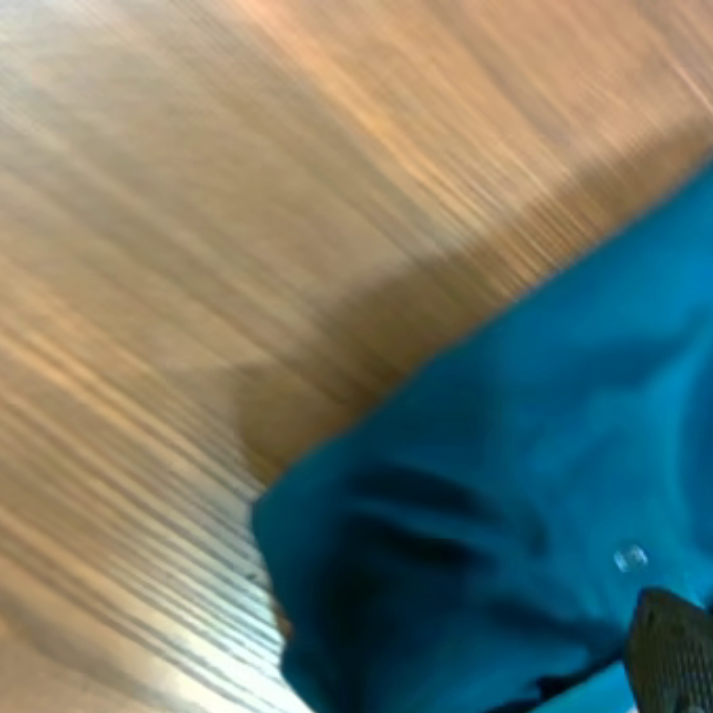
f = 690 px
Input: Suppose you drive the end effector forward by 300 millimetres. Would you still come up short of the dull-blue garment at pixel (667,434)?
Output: no
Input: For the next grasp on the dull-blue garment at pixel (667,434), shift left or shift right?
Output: Right, I think.
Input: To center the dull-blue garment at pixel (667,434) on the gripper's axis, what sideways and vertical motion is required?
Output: It's 144 millimetres to the right and 64 millimetres down in the gripper's frame.
